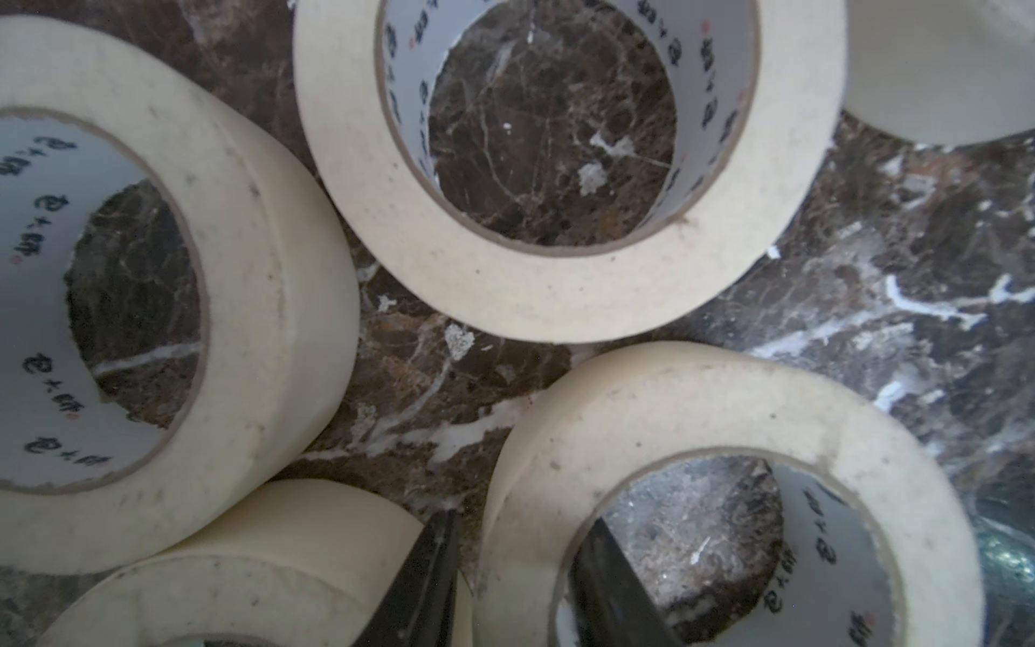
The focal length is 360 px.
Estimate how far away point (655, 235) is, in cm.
7.7
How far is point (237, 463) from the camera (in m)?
0.082
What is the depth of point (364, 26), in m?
0.076
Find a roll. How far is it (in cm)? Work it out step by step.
Pixel: (113, 486)
Edges: (179, 74), (179, 541)
Size in the image = 541 - 74 = 467 px
True size ≈ 9.8 cm
Distance = focal length · true size / size in the image = 360 · 9.8 / 467 = 7.6 cm
